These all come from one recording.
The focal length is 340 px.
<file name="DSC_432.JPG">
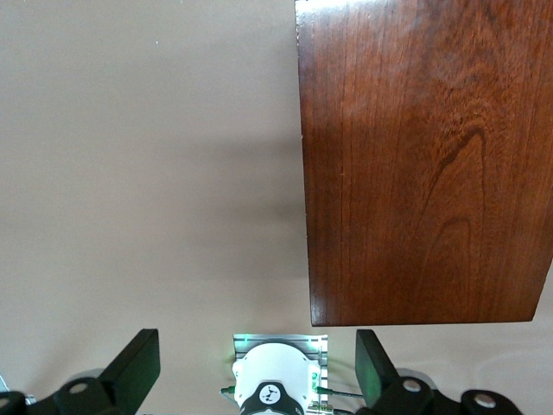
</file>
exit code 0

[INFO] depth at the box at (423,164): 309mm.
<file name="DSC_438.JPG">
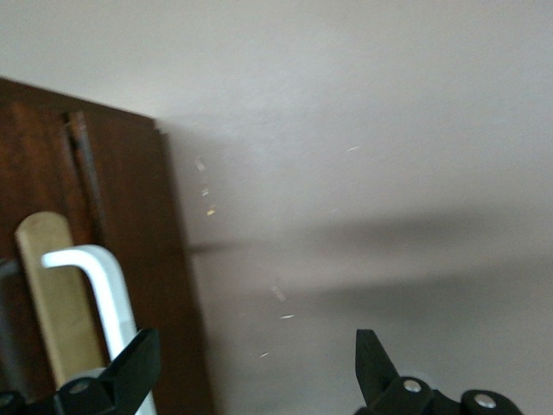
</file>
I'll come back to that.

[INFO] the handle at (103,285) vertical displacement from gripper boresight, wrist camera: Up 23mm.
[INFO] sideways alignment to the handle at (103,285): Left 80mm.
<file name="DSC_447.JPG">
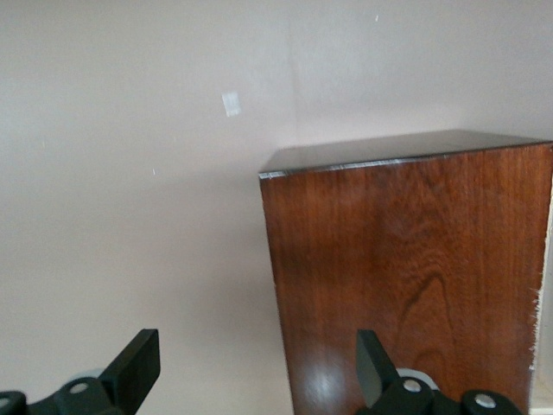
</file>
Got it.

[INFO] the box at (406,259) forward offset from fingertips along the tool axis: 154mm.
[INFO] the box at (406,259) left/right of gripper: Right.
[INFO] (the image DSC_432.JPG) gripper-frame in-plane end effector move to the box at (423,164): Right 144mm / up 93mm.
